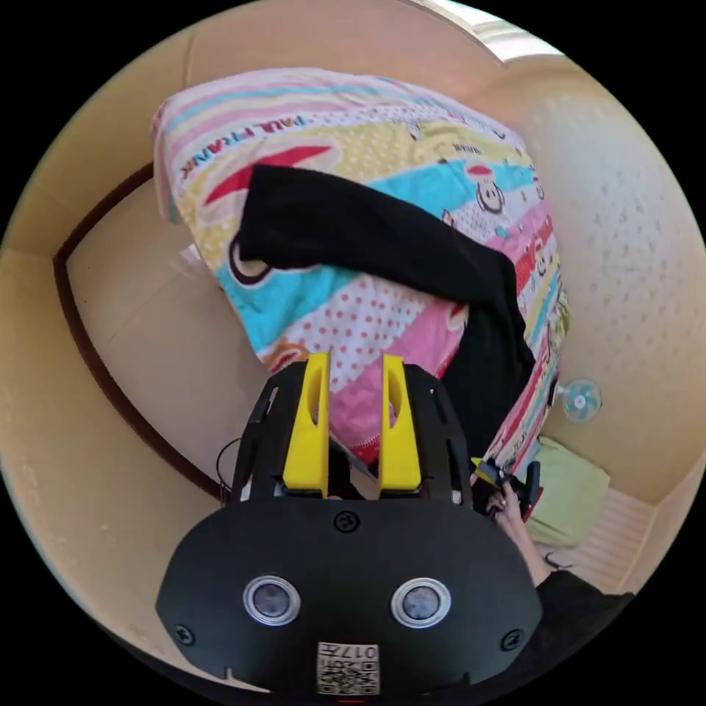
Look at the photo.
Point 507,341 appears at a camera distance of 49.8 cm.
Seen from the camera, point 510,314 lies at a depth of 47.9 cm.
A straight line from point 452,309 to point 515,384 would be 46.2 cm long.
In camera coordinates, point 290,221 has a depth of 20.4 cm.
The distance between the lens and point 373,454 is 36.9 cm.
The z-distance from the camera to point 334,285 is 25.8 cm.
